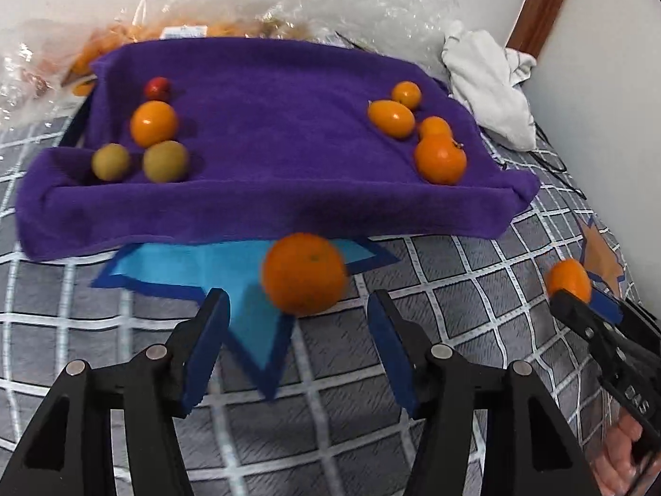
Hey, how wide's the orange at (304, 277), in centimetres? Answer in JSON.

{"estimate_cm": 3.9}

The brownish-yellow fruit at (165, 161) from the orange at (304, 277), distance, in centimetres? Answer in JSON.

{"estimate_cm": 10.4}

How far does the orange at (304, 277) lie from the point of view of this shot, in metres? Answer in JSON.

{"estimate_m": 0.126}

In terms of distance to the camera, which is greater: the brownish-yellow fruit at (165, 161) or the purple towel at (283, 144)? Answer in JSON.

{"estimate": "purple towel"}

